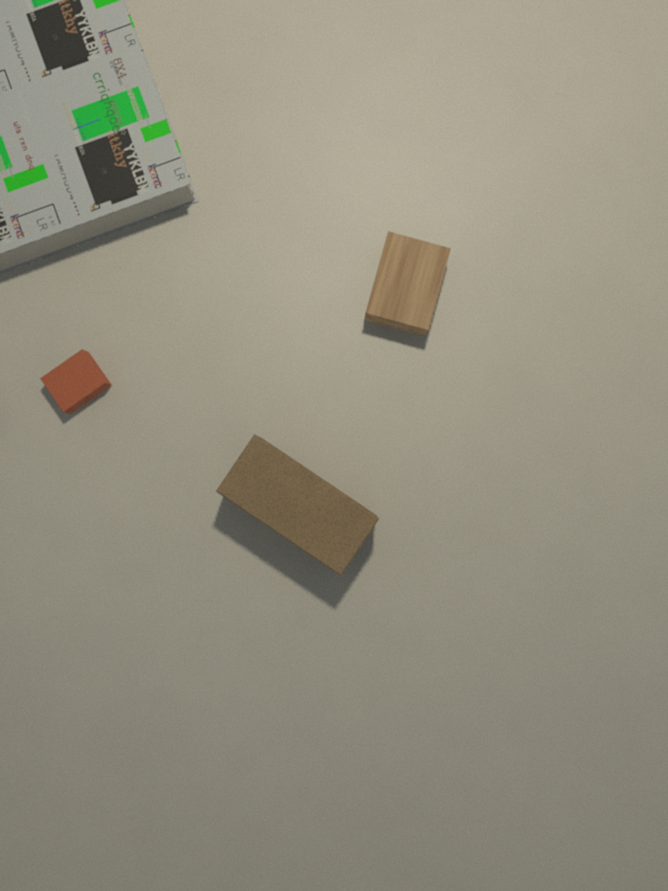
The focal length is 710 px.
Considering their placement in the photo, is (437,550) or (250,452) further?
(437,550)

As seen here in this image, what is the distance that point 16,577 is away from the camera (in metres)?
0.421

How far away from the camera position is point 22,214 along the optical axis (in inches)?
15.81

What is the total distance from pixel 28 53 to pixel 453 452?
337 millimetres

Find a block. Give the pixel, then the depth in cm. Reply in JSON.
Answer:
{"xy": [76, 381], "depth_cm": 41.2}

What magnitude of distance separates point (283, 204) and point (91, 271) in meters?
0.123

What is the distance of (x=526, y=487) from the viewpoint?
1.386 feet

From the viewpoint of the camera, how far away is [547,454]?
0.423 meters

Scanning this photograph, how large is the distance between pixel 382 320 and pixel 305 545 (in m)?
0.139

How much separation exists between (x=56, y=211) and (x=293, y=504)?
0.214m

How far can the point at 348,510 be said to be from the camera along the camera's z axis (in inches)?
15.19

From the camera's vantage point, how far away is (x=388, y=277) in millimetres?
408

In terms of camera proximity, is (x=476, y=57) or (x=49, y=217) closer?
(x=49, y=217)

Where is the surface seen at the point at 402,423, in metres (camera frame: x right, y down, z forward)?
(0.041, -0.013, 0.424)

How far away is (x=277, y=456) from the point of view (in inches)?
15.24

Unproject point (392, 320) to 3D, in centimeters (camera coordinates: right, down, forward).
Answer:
(3.4, -7.2, 40.8)

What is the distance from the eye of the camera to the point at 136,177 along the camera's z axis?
0.402 meters
